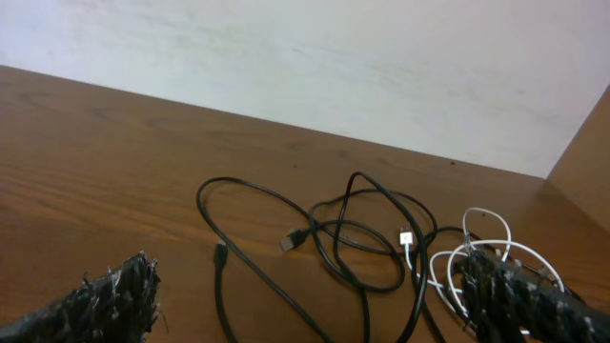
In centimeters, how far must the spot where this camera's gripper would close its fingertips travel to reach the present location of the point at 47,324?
6.1

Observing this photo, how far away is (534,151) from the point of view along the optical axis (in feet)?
2.058

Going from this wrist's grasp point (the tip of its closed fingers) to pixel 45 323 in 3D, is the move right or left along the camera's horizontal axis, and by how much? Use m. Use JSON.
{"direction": "left", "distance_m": 0.051}

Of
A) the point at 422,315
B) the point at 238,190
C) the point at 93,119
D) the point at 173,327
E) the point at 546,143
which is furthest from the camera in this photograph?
the point at 546,143

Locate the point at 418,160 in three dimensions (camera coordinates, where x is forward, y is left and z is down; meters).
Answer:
(0.601, -0.227, -0.019)

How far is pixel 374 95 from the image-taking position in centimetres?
58.4

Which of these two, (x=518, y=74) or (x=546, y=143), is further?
(x=546, y=143)

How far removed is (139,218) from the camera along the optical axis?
0.325 meters

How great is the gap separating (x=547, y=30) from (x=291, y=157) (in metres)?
0.484

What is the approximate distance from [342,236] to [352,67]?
331 millimetres

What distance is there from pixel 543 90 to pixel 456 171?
21.3 cm

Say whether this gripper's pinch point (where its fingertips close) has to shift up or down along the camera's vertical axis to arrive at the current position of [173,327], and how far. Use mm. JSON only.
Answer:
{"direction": "down", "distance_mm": 87}

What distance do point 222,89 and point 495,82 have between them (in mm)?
506

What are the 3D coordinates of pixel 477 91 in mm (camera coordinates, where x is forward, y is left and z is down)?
(573, -326, -146)

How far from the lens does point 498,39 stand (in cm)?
52.7

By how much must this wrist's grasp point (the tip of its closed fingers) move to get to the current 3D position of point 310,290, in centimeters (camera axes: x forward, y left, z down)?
(19.9, -0.8, 7.9)

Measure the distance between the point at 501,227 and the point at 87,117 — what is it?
2.146 feet

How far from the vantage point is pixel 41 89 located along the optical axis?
530 millimetres

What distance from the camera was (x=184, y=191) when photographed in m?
0.378

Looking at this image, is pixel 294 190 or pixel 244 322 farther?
pixel 294 190

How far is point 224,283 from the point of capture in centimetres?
28.1

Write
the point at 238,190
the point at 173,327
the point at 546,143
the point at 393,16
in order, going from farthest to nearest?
1. the point at 546,143
2. the point at 393,16
3. the point at 238,190
4. the point at 173,327

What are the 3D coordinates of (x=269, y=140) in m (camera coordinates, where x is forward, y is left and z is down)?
(0.541, 0.058, -0.052)

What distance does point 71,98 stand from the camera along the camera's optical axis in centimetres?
52.3

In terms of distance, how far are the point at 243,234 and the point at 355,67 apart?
376mm

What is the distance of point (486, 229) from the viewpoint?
0.446 m

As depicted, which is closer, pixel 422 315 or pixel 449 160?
pixel 422 315
